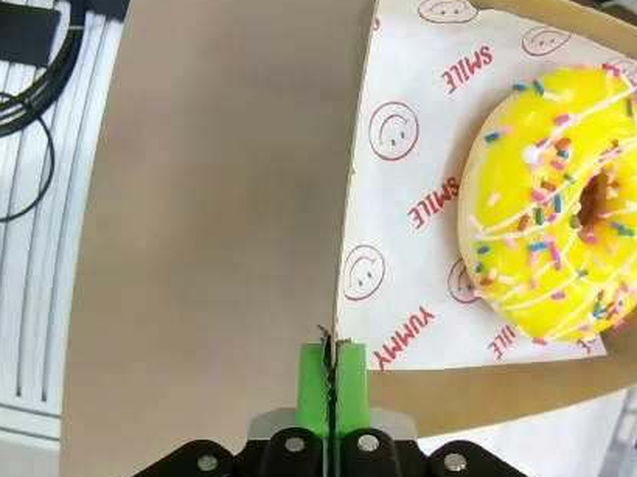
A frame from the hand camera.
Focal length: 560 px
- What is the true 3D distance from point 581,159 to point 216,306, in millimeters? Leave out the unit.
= 328
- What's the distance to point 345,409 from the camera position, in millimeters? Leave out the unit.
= 113
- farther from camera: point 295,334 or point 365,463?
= point 295,334
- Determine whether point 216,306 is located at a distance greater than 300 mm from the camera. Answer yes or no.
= yes
